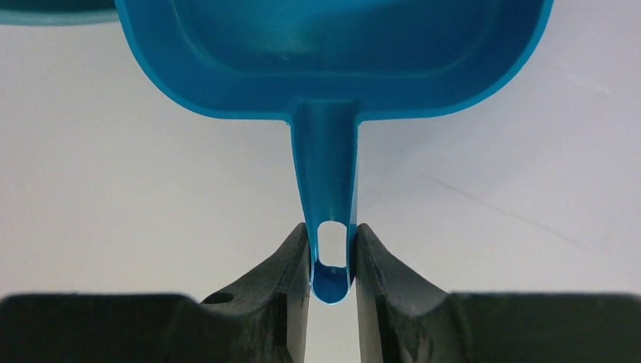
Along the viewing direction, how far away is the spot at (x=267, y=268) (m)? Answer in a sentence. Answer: The distance from the camera to the spot at (x=267, y=268) is 0.095 metres.
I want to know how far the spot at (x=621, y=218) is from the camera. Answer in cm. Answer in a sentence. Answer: Relative to the camera, the spot at (x=621, y=218) sits at a depth of 15.3 centimetres.
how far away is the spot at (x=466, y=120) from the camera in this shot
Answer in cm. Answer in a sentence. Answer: The z-distance from the camera to the spot at (x=466, y=120) is 15.6 centimetres.
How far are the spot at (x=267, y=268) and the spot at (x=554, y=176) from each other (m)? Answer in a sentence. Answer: In the real scene, the spot at (x=267, y=268) and the spot at (x=554, y=176) are separated by 0.133 metres, point to point.
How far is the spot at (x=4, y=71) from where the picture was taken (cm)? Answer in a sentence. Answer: The camera sees the spot at (x=4, y=71) at a depth of 20.5 centimetres.
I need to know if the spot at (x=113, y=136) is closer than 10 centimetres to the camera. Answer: No
